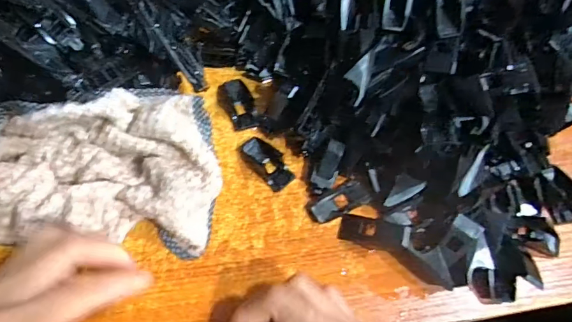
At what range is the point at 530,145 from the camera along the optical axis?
12.78 inches

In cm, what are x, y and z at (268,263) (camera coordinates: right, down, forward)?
(-1.3, 6.6, 28.2)

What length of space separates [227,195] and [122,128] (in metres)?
0.09

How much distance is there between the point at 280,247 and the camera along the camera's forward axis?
0.941ft

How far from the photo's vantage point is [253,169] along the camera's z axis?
0.30 m

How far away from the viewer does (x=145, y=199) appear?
25.4 cm

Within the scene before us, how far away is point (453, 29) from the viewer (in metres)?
0.29

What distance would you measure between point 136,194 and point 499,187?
0.24m

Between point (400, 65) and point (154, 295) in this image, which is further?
point (400, 65)

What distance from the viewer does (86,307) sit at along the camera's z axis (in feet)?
0.66

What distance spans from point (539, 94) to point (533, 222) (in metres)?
0.09

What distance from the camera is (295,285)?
24.7 cm

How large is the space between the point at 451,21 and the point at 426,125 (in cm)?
7.4

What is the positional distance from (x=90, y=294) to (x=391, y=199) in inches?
7.71

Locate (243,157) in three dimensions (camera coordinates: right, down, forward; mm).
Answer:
(-32, -3, 303)

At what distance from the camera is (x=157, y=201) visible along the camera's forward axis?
25.2 cm

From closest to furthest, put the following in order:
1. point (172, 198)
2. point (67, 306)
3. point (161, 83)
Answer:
1. point (67, 306)
2. point (172, 198)
3. point (161, 83)

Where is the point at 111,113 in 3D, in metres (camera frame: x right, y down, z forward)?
(-0.115, -0.031, 0.260)

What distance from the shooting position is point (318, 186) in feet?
0.98

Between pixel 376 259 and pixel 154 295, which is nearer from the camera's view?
pixel 154 295

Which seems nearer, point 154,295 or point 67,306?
point 67,306

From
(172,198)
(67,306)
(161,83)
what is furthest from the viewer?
(161,83)

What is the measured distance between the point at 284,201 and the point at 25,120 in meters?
0.18
